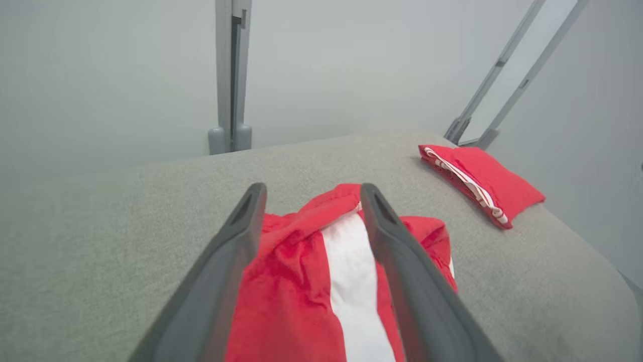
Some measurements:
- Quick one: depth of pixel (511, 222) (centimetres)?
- The depth is 34.2 cm.
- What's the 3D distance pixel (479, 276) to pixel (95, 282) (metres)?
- Estimated: 0.365 m.
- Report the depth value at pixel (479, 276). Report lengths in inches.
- Maybe 10.7 in.
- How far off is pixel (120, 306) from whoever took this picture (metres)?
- Maybe 0.174 m.
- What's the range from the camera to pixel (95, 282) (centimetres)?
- Roughly 18.2 cm from the viewpoint.
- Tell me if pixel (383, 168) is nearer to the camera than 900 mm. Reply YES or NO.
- YES
